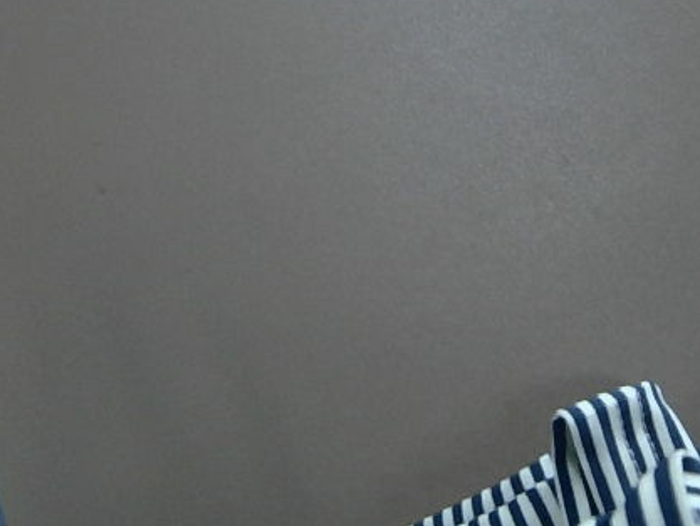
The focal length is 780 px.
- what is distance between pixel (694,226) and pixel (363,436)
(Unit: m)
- 0.119 m
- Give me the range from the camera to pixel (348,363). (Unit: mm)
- 247 mm
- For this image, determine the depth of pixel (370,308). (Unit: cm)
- 25.1 cm
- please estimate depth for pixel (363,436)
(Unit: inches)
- 9.3 in
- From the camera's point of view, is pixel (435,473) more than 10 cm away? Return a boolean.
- true
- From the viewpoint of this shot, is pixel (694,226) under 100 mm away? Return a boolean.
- false
